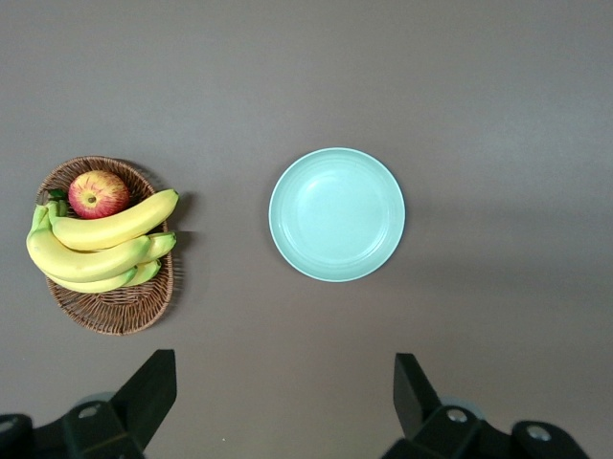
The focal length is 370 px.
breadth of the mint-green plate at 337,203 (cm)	20
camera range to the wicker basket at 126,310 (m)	0.60
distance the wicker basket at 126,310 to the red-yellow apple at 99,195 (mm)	199
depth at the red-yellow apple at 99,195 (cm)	51
